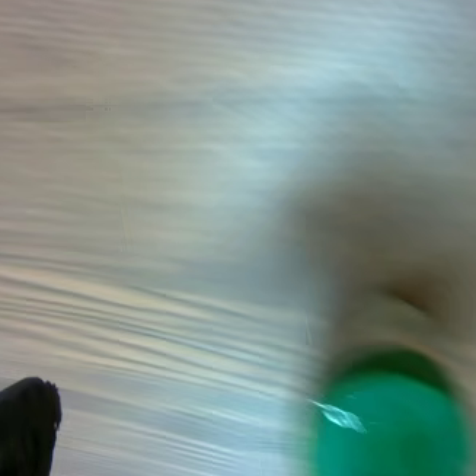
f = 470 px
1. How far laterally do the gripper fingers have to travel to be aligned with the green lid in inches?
Roughly 1.3in right.
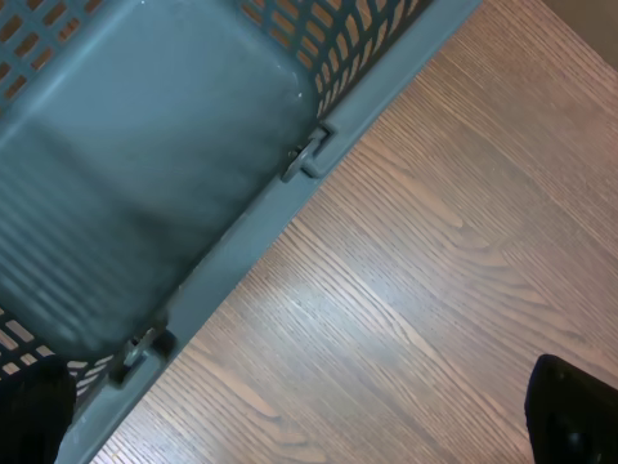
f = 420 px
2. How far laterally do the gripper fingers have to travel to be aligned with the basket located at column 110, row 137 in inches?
Roughly 6.9in left.
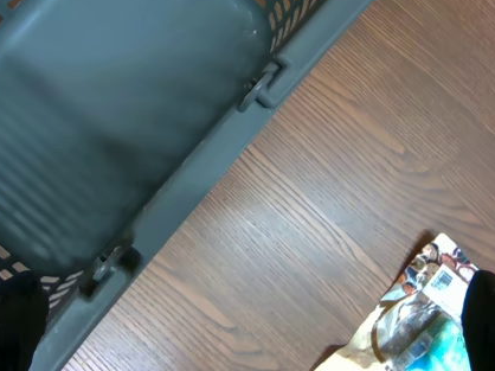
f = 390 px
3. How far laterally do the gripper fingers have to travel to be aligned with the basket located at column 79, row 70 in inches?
Roughly 6.3in left.
